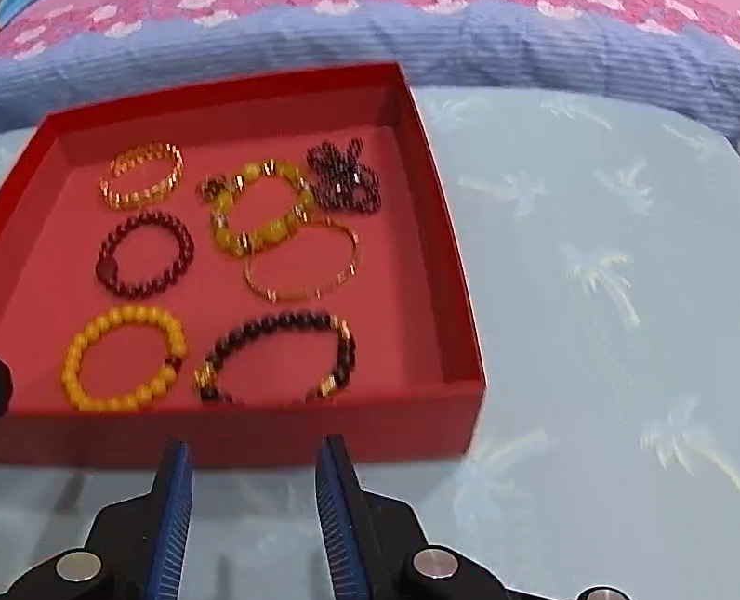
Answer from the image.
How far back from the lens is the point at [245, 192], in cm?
It's 33.1 centimetres away.
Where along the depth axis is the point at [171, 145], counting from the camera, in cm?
36.1 centimetres from the camera.
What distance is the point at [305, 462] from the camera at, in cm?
Roughly 21.1 centimetres.
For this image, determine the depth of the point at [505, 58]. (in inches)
The point at [505, 58] sits about 16.4 inches away.
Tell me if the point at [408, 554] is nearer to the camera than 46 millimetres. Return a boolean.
False
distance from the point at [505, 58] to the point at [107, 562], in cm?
I get 44.0 centimetres.
